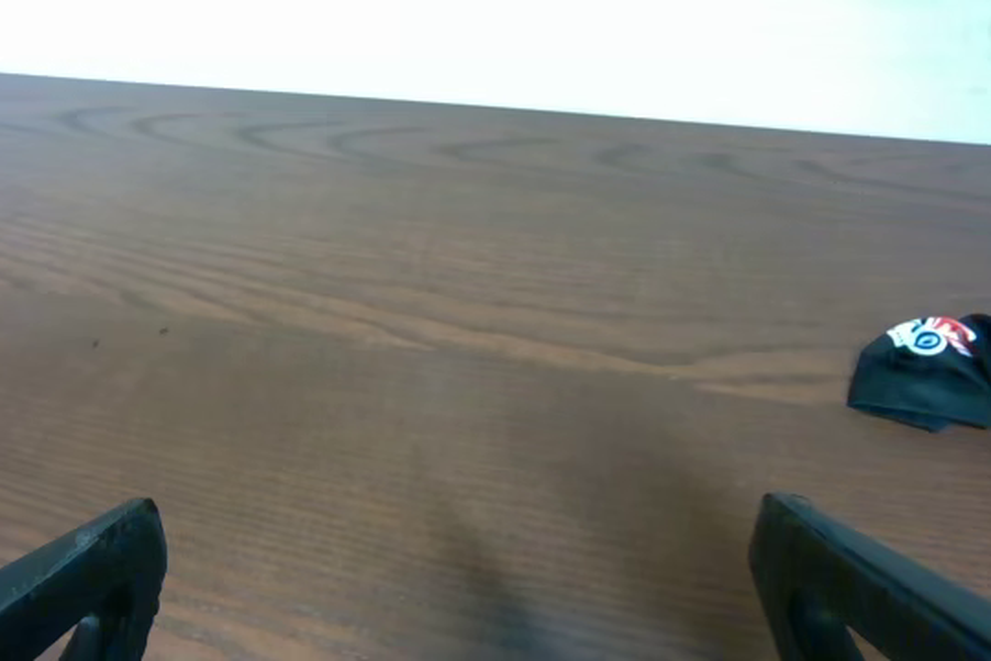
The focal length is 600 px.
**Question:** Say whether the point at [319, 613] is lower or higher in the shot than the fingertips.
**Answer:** In the shot, the point at [319, 613] appears lower than the fingertips.

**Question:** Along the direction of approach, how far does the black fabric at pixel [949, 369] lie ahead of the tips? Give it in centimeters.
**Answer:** 18.6 centimeters.

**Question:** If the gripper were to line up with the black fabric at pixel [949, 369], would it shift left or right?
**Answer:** The answer is right.

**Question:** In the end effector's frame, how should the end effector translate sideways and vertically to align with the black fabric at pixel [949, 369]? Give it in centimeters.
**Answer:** You'd move 24.4 centimeters right and 6.8 centimeters down.

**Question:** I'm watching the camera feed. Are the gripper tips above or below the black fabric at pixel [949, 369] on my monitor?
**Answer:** In the image, the gripper tips are below the black fabric at pixel [949, 369].

